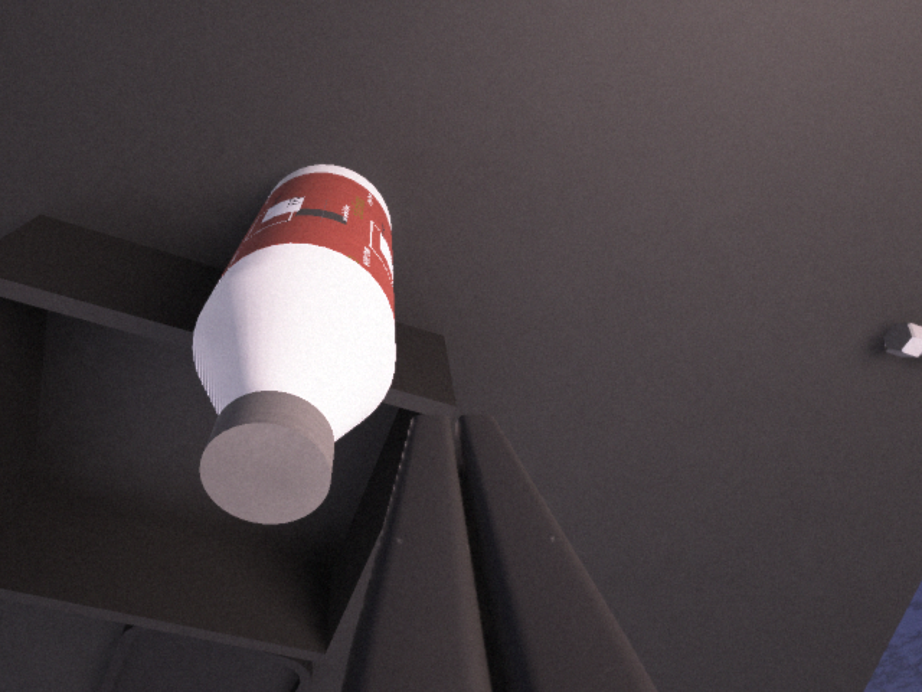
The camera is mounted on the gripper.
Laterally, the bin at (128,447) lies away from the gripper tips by 6.2 inches left.
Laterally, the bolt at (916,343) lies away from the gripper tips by 10.2 inches right.
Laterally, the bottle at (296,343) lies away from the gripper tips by 1.3 inches left.
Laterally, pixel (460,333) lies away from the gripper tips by 1.2 inches right.
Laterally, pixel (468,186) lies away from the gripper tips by 1.2 inches right.
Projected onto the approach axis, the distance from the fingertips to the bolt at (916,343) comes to 7.9 inches.
